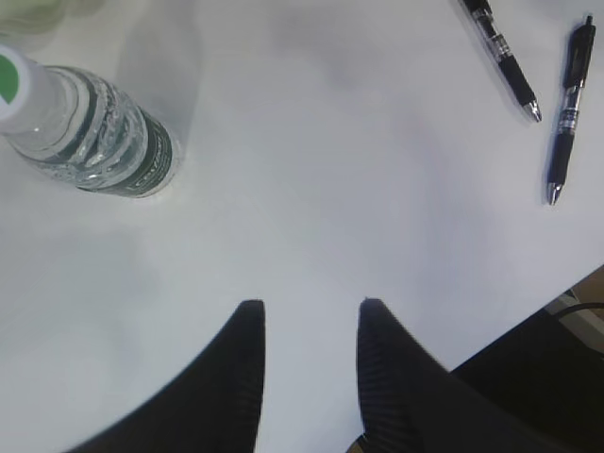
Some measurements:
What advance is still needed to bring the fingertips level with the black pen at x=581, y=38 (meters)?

Roughly 0.280 m.

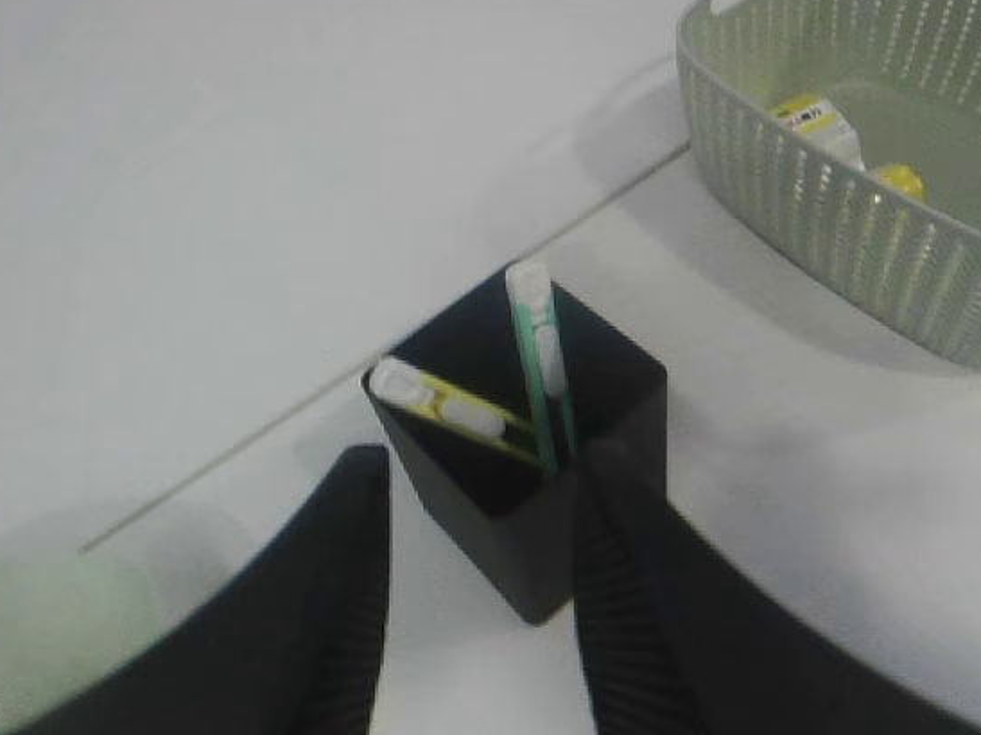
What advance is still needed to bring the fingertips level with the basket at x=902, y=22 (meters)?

Roughly 0.374 m.

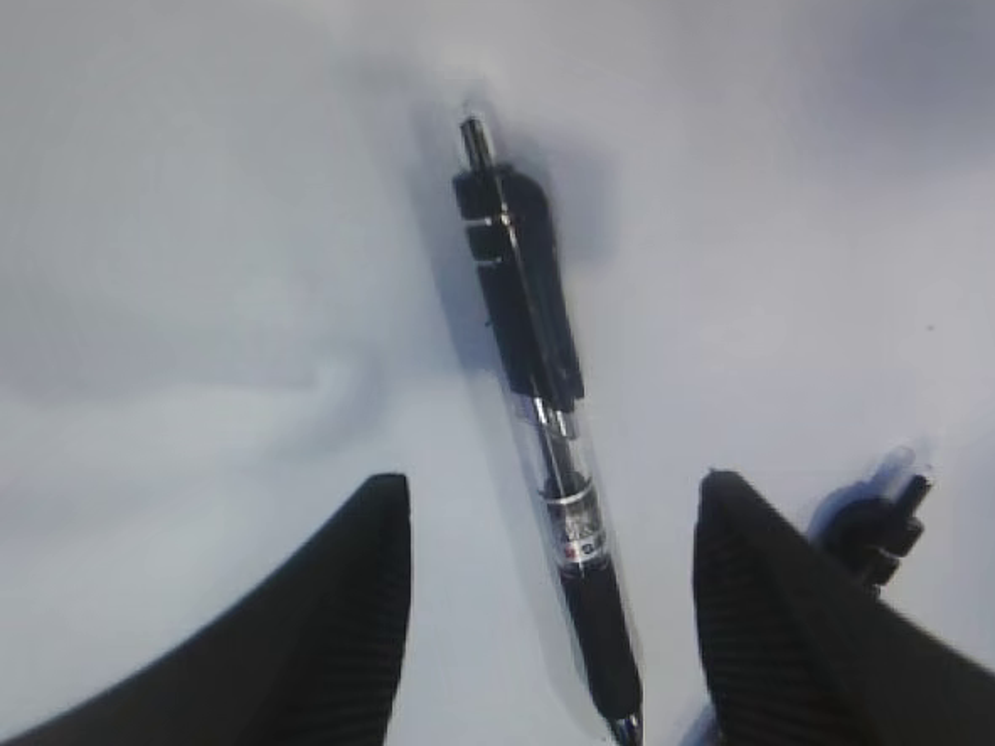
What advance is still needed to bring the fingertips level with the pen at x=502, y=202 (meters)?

Roughly 0.042 m.

